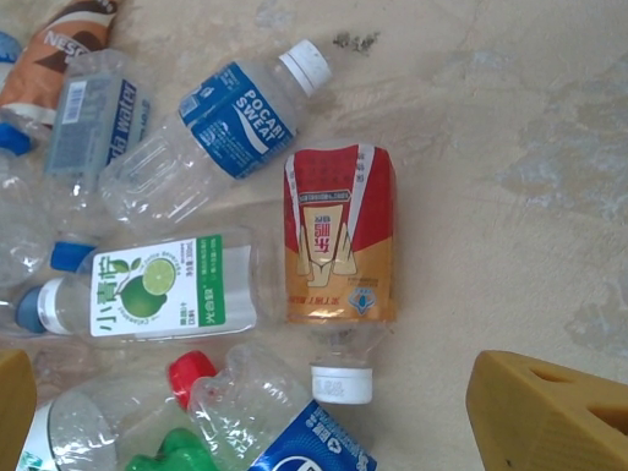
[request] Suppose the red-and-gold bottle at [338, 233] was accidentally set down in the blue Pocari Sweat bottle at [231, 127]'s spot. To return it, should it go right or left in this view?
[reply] Right
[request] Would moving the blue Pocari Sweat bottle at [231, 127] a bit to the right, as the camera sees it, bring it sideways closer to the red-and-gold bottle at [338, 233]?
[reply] Yes
